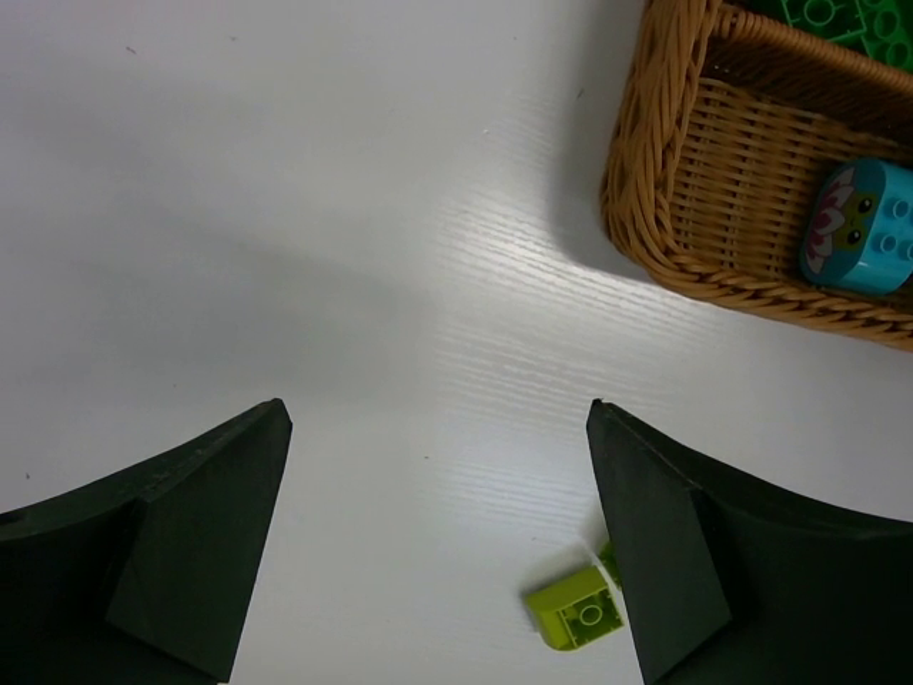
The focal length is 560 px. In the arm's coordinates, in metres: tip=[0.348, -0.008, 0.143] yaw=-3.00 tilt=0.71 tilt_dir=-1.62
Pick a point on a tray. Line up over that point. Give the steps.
Tray: at (671, 186)
Going straight down, the gripper lands at: (402, 333)
Offset right in the picture: about 0.104 m
Offset up in the picture: about 0.066 m
Picture right, in the arm's axes = (cos(yaw), sin(yaw)) = (cos(-3.00), sin(-3.00)) = (-0.990, -0.141)
Picture up, in the arm's axes = (-sin(yaw), cos(yaw)) = (0.141, -0.990)
Move = offset right * picture right + offset up * picture up = 0.104 * (-0.990, -0.141) + 0.066 * (0.141, -0.990) = (-0.094, -0.080) m
New position = tip + move = (0.348, -0.008) + (-0.094, -0.080) = (0.254, -0.088) m
Length of the move = sqrt((-0.094)^2 + (-0.080)^2) = 0.123 m
Lined up before the move (within 0.02 m)? 0.123 >= 0.02, so no
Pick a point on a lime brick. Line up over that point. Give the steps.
Lime brick: at (575, 617)
Going straight down, the gripper lands at: (402, 333)
Offset right in the picture: about 0.095 m
Offset up in the picture: about -0.168 m
Picture right, in the arm's axes = (cos(yaw), sin(yaw)) = (cos(-3.00), sin(-3.00)) = (-0.990, -0.141)
Picture up, in the arm's axes = (-sin(yaw), cos(yaw)) = (0.141, -0.990)
Move = offset right * picture right + offset up * picture up = 0.095 * (-0.990, -0.141) + (-0.168) * (0.141, -0.990) = (-0.118, 0.153) m
New position = tip + move = (0.348, -0.008) + (-0.118, 0.153) = (0.230, 0.145) m
Length of the move = sqrt((-0.118)^2 + 0.153^2) = 0.193 m
Lined up before the move (within 0.02 m)? 0.193 >= 0.02, so no
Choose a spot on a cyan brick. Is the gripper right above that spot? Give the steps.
Cyan brick: at (862, 229)
Going straight down, the gripper lands at: (402, 333)
Offset right in the picture: about 0.214 m
Offset up in the picture: about 0.050 m
Picture right, in the arm's axes = (cos(yaw), sin(yaw)) = (cos(-3.00), sin(-3.00)) = (-0.990, -0.141)
Picture up, in the arm's axes = (-sin(yaw), cos(yaw)) = (0.141, -0.990)
Move = offset right * picture right + offset up * picture up = 0.214 * (-0.990, -0.141) + 0.050 * (0.141, -0.990) = (-0.205, -0.080) m
New position = tip + move = (0.348, -0.008) + (-0.205, -0.080) = (0.143, -0.088) m
Length of the move = sqrt((-0.205)^2 + (-0.080)^2) = 0.220 m
Lined up (within 0.02 m)? 0.220 >= 0.02, so no
